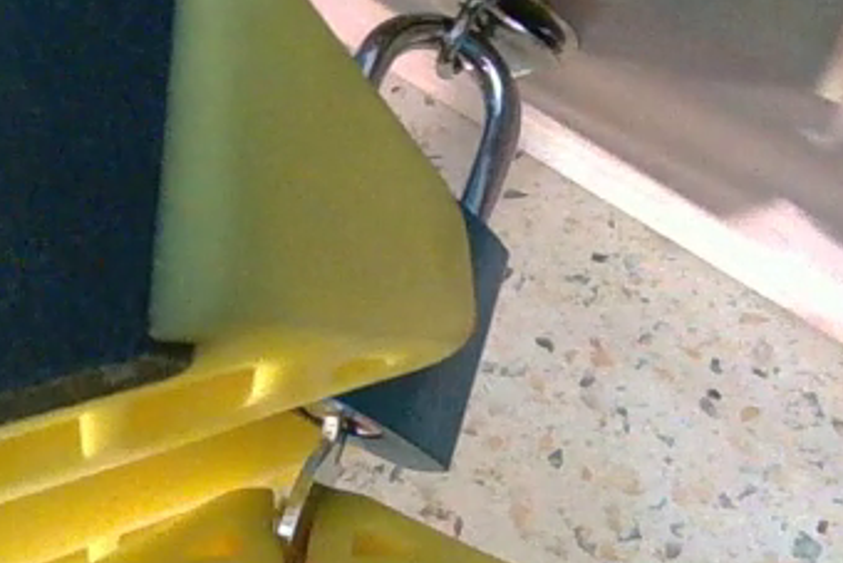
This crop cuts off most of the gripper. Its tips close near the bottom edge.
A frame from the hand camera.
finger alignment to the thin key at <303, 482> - 0.0 cm right, then 0.7 cm up
